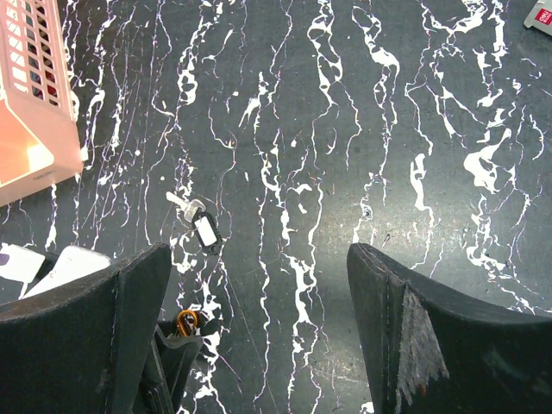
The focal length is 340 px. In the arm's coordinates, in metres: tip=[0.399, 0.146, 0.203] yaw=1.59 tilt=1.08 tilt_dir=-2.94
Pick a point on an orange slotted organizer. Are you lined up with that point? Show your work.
Orange slotted organizer: pixel (39, 137)
Where the gripper would land, going straight down: (325, 258)
Offset right in the picture ≈ -0.300 m
Offset up in the picture ≈ 0.132 m
Picture right, in the arm's axes = (cos(yaw), sin(yaw)) = (cos(1.59), sin(1.59)) = (-0.019, 1.000)
Picture up, in the arm's axes = (-sin(yaw), cos(yaw)) = (-1.000, -0.019)
Move = offset right · picture right + offset up · picture up = -0.300 · (-0.019, 1.000) + 0.132 · (-1.000, -0.019) = (-0.126, -0.303) m
Goal = tip + move = (0.399, 0.146) + (-0.126, -0.303) = (0.273, -0.157) m
Length of the move = √((-0.126)² + (-0.303)²) = 0.328 m
Lined up (within 0.02 m)? 0.328 ≥ 0.02, so no
